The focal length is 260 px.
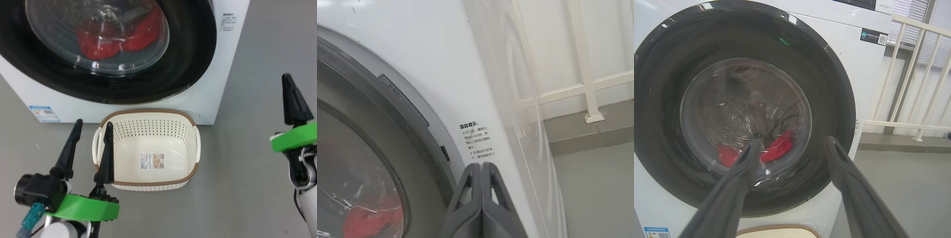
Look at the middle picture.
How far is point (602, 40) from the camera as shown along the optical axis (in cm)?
97.9

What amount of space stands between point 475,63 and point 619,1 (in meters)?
0.913

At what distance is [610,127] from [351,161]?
88.6 cm

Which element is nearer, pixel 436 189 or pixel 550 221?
pixel 436 189

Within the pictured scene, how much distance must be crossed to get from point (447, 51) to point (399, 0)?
6.5cm

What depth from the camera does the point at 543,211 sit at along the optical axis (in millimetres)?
375

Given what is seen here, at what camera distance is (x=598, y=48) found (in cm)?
99.1

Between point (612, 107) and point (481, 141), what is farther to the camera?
point (612, 107)

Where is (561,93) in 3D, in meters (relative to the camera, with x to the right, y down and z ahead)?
(0.332, -0.099, 1.006)

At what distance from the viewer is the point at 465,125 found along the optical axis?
28.4cm

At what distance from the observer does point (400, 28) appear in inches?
10.16

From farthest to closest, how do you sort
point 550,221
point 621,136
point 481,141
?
1. point 621,136
2. point 550,221
3. point 481,141

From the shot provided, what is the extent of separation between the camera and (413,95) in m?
0.276

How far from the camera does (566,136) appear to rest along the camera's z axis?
100.8 centimetres

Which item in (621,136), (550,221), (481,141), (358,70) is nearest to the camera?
(358,70)

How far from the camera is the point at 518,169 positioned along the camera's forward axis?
0.299 m

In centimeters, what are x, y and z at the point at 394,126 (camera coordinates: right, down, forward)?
(-7.8, 0.7, 25.1)

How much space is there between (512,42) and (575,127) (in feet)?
2.262

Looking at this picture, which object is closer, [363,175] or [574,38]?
[363,175]

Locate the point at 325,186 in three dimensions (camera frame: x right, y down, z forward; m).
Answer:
(-0.292, 0.131, 0.493)

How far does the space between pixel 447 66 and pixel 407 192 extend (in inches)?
5.84

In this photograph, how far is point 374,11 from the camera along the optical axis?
25.7 cm

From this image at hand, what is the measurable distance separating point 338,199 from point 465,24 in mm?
437
